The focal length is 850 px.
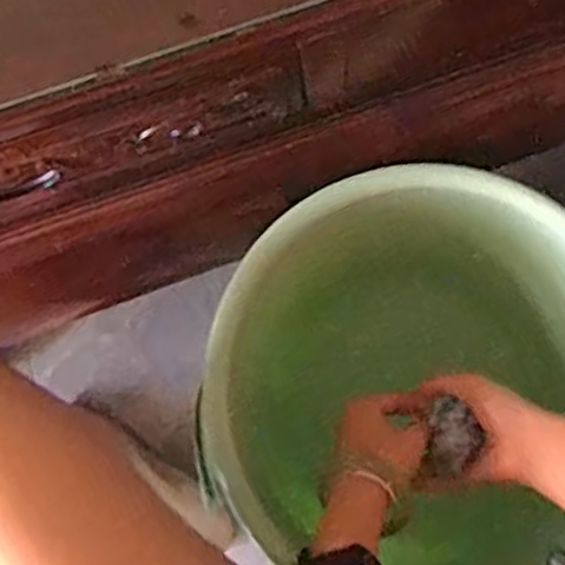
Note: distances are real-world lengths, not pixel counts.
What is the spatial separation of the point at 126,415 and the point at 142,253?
240mm

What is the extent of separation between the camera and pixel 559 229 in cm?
63.4

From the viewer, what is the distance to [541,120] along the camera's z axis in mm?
920

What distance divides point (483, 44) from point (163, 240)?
42.4 cm

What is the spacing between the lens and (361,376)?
0.84 m

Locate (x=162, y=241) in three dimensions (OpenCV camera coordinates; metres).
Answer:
(-0.099, -0.036, 0.707)

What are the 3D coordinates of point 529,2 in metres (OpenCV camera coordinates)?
(0.260, -0.294, 0.851)

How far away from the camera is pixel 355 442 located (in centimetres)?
61.2

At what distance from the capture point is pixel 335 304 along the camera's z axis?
0.84 metres

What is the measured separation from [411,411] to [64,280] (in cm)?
30.8

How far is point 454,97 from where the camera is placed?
0.94 meters

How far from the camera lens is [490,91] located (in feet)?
2.99

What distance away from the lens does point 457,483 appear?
63.9 centimetres

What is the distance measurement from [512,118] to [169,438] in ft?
1.66

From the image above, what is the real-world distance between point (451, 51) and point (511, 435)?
0.47m

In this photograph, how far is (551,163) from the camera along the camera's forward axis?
0.94m

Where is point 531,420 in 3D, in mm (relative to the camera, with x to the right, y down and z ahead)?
(173, 94, 599)

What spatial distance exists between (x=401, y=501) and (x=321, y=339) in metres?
0.26
